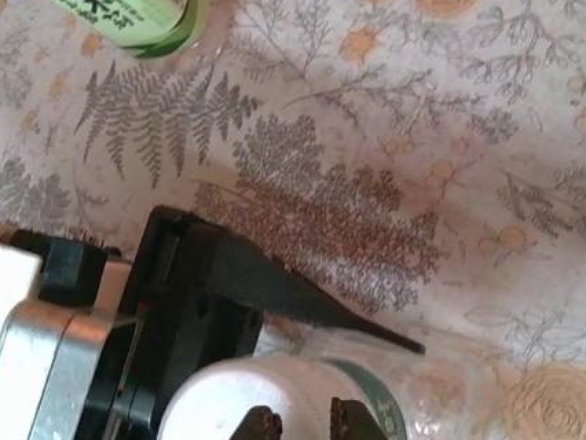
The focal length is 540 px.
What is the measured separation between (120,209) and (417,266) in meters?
0.202

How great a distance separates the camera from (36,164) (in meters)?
0.407

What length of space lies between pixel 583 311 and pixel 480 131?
96 mm

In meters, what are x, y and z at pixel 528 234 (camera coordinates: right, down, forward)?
(0.106, 0.007, 0.239)

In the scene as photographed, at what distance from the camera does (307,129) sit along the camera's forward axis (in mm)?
306

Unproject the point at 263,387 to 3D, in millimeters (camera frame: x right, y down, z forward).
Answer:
(-6, 32, 100)

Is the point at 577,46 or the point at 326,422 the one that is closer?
the point at 326,422

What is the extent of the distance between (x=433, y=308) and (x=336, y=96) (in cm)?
12.9

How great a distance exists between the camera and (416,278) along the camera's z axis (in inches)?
10.10

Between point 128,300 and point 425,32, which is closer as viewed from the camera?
point 128,300

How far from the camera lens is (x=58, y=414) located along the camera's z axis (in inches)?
4.55

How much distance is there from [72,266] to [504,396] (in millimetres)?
186

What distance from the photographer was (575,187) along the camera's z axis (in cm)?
23.5

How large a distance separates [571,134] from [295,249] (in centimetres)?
14.4

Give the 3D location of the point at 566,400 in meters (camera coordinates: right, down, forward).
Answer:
(0.113, 0.075, 0.215)

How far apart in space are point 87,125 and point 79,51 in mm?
68

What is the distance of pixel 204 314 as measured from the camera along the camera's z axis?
18.6cm

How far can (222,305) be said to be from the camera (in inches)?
7.88

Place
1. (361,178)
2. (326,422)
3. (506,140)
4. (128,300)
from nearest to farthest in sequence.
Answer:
(326,422), (128,300), (506,140), (361,178)

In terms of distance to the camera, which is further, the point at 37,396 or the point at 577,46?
the point at 577,46

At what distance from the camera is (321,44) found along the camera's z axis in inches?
12.44

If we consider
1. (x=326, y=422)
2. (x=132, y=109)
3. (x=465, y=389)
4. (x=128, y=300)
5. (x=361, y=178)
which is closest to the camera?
(x=326, y=422)

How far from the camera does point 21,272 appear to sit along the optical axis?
0.128 meters
